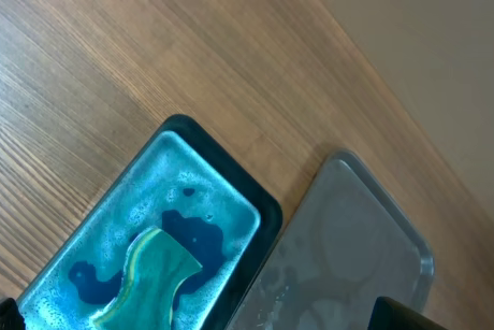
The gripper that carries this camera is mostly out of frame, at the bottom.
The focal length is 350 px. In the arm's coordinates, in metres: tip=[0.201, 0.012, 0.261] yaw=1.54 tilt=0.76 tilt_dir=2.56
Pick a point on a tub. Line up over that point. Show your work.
Tub: at (197, 321)
Going straight down, the gripper lands at: (69, 269)
Offset right in the picture ≈ 0.139 m
Offset up in the picture ≈ -0.059 m
Picture right, in the arm's axes = (cos(yaw), sin(yaw)) = (cos(1.54), sin(1.54)) = (0.031, 1.000)
Picture up, in the arm's axes = (-sin(yaw), cos(yaw)) = (-1.000, 0.031)
Move = offset right * picture right + offset up * picture up = 0.139 * (0.031, 1.000) + (-0.059) * (-1.000, 0.031) = (0.063, 0.137) m
Target = tip + move = (0.201, 0.012) + (0.063, 0.137) = (0.264, 0.149) m
Distance to move = sqrt(0.063^2 + 0.137^2) = 0.151 m
Lined up already (within 0.02 m)? 0.151 >= 0.02, so no
